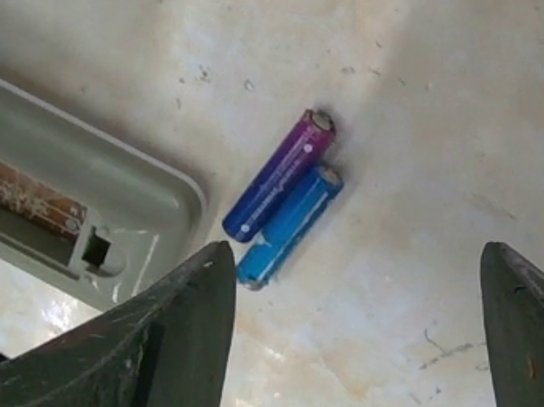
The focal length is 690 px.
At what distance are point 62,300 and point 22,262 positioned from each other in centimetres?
3.2

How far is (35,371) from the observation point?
0.09 meters

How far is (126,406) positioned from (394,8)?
0.392ft

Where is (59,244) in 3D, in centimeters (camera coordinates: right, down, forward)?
(-6.1, 1.2, 21.4)

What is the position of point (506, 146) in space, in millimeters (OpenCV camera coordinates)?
(60, -14, 168)

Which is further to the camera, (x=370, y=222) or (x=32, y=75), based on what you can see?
(x=32, y=75)

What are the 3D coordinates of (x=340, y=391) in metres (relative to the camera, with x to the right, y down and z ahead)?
(0.022, 0.058, 0.213)

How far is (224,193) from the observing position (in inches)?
8.05

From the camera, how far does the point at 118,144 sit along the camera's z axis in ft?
0.67

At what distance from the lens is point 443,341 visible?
194 millimetres

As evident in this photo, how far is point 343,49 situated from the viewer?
0.578ft

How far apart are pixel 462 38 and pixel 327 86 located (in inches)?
1.49

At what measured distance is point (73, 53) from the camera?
20.8 cm

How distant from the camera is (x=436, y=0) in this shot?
0.16 metres

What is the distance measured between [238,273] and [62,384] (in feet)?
0.40

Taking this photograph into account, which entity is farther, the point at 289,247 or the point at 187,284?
the point at 289,247

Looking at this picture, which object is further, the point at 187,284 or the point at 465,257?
the point at 465,257

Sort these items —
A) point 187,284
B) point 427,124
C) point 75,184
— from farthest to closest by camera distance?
point 75,184
point 427,124
point 187,284

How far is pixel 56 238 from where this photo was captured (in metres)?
0.22

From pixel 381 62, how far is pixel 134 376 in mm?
112

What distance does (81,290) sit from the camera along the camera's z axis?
20.8 centimetres

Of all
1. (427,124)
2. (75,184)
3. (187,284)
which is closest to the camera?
(187,284)

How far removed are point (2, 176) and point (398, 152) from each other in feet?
0.38
